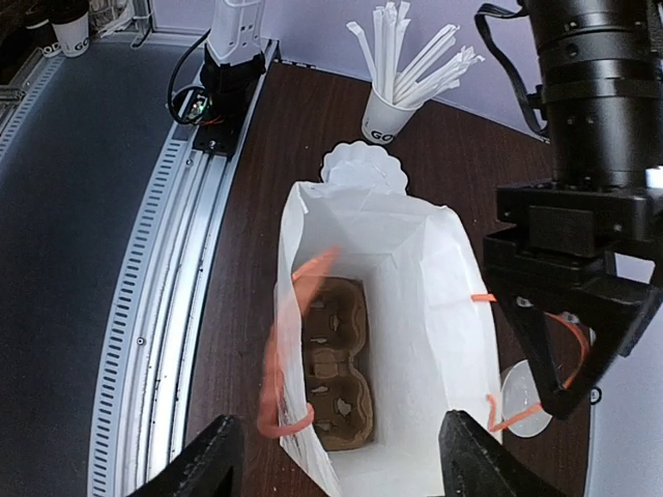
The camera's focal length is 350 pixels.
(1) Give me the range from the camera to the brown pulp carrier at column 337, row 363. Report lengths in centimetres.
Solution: 41.5 cm
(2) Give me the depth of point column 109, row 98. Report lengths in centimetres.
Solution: 51.0 cm
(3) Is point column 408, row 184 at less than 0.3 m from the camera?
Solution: no
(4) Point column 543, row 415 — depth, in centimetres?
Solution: 42.6 cm
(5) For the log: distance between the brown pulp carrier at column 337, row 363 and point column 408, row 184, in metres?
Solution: 0.322 m
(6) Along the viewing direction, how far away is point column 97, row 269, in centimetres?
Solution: 41.2 cm
